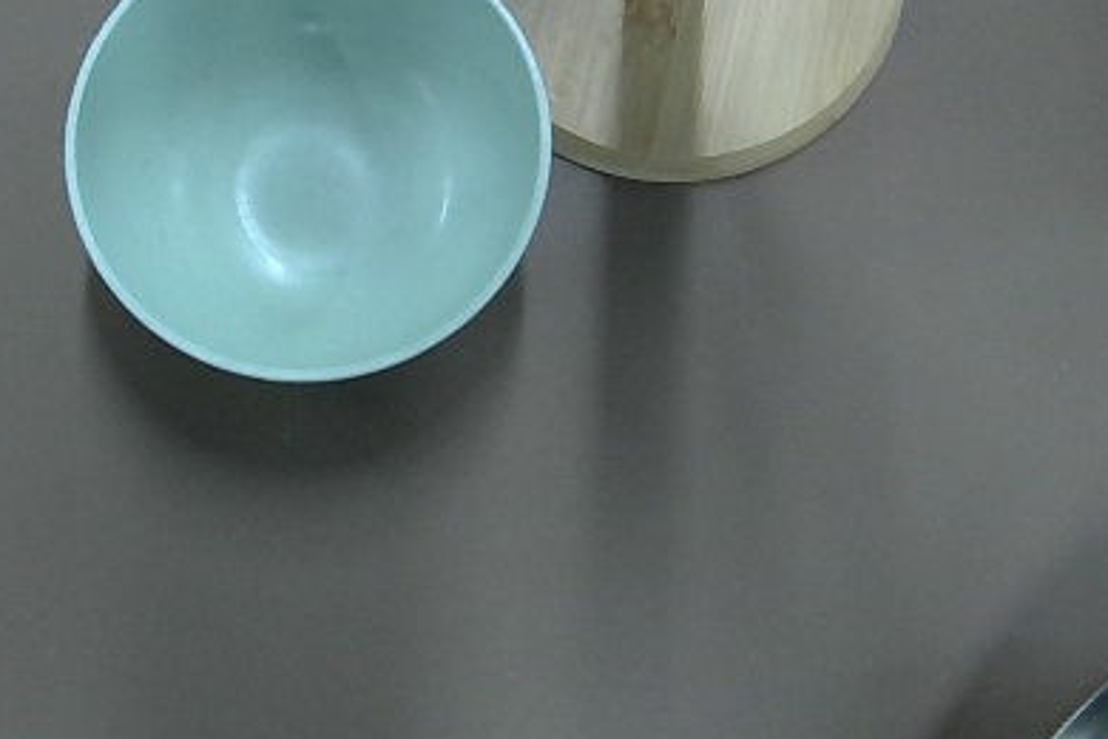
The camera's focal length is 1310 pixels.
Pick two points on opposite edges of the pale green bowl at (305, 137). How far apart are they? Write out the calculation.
Actual size ≈ 13.4 cm
Opposite edges: (66, 147), (549, 147)
Size in the image = 549 - 66 = 483 px
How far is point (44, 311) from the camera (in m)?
0.415
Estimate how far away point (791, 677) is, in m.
0.380
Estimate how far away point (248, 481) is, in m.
0.400
